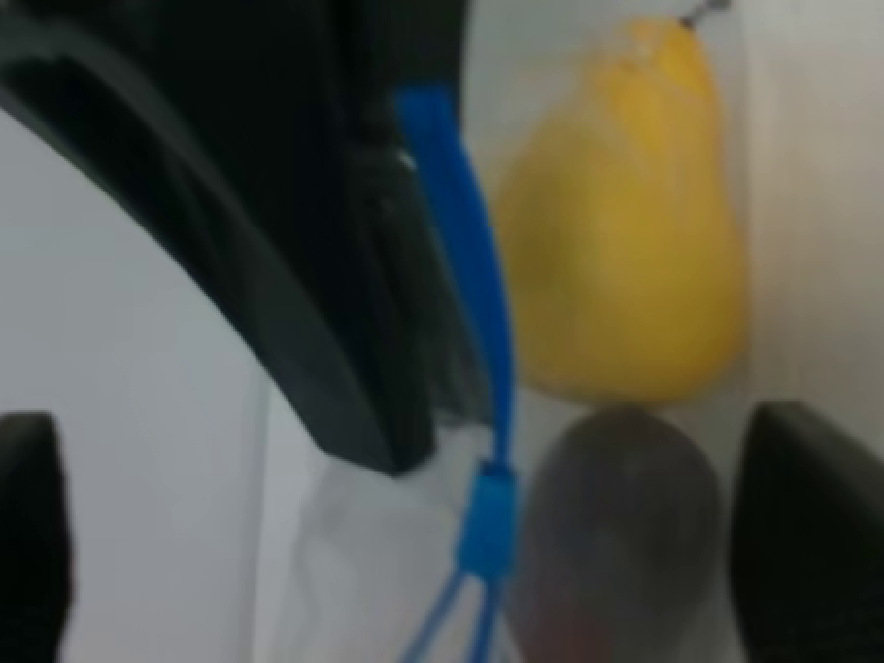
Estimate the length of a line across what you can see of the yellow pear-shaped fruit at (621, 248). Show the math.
Real size ≈ 7.6 cm
Edge pixels: (590, 58), (646, 401)
Apparent size = √((646 - 590)² + (401 - 58)²) = 348 px
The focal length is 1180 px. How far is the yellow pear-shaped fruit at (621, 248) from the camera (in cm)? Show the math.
Distance from the camera = focal length × real size / apparent size = 1180 × 7.6 / 348 = 25.8 cm
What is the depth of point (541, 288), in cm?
25.2
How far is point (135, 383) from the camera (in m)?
0.40
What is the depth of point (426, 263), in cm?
13.6
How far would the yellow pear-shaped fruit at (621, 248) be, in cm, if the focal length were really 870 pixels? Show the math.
Distance from the camera = focal length × real size / apparent size = 870 × 7.6 / 348 = 19.0 cm
